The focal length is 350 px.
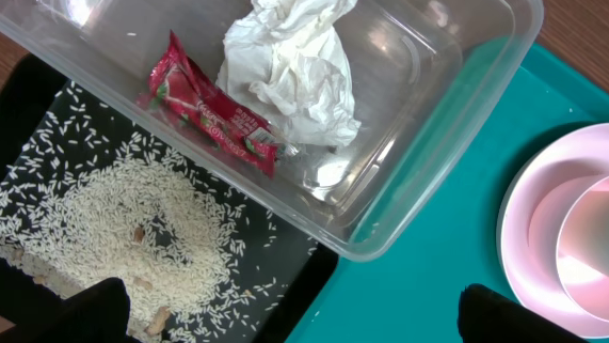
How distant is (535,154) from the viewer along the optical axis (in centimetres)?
30.0

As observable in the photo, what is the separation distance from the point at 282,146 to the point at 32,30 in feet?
0.58

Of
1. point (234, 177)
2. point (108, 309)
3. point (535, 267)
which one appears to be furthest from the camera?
point (535, 267)

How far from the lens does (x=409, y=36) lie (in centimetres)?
29.0

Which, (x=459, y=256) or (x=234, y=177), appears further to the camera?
(x=459, y=256)

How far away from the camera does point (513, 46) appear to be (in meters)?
0.20

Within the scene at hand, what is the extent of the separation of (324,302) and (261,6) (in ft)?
0.80

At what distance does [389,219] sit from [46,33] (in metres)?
0.27

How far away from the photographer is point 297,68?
25.0 cm

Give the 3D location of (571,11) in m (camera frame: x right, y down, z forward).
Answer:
(0.232, -0.139, 0.306)

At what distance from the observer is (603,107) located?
311 mm

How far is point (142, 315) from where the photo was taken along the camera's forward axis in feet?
0.95

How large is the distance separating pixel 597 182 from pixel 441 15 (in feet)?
0.57

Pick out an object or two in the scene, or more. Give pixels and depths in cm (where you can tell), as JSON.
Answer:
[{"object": "clear tub", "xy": [454, 121]}, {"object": "napkin", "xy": [289, 62], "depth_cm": 25.4}, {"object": "red packet", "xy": [209, 105], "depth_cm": 25.1}]

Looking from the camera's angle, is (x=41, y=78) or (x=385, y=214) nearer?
(x=385, y=214)

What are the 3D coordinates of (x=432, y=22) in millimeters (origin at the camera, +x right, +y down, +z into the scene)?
(105, -122, 286)

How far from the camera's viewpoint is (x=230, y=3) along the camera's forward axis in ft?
0.91

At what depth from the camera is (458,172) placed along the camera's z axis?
0.31 m
